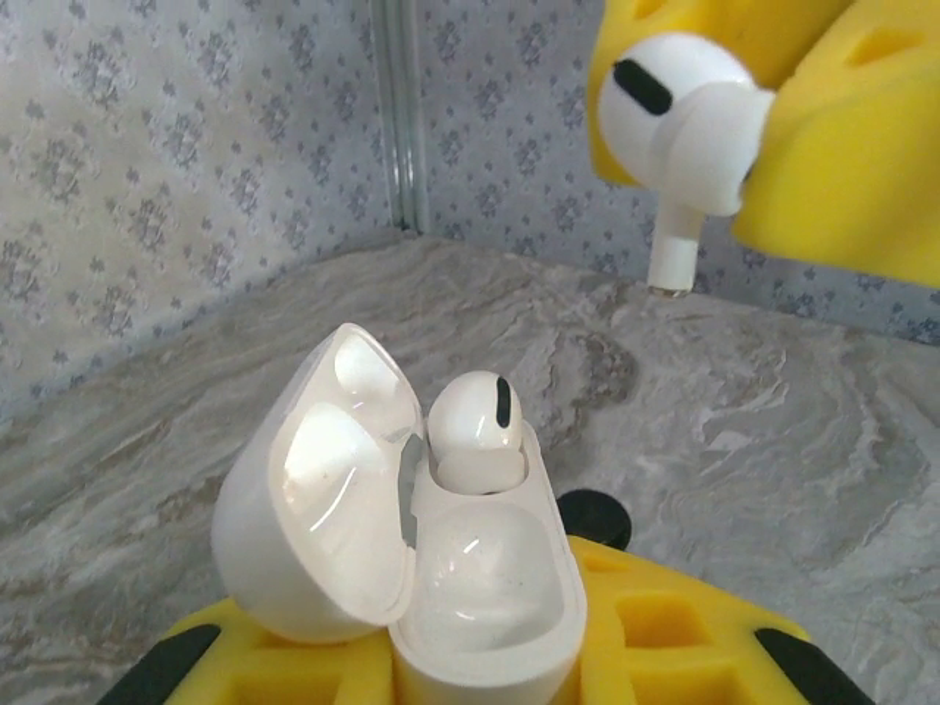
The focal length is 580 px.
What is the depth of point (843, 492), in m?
0.382
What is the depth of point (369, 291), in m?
0.632
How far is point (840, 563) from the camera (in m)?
0.336
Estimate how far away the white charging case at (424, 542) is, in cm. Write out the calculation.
Physical span: about 4.0 cm
Endpoints: (250, 441), (582, 634)
Span in the image = sqrt((582 - 250)^2 + (634 - 441)^2) = 384 px
Distance from the camera = focal length * physical span / span in the image = 580 * 4.0 / 384 = 6.0 cm
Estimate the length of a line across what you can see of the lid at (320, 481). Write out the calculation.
Physical span: about 2.2 cm
Endpoints: (231, 472), (411, 492)
Span in the image = sqrt((411 - 231)^2 + (492 - 472)^2) = 181 px
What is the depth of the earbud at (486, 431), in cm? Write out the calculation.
Physical span: about 1.3 cm
Endpoints: (429, 435), (520, 430)
Span in the image = sqrt((520 - 429)^2 + (435 - 430)^2) = 91 px
Distance from the camera = focal length * physical span / span in the image = 580 * 1.3 / 91 = 8.3 cm
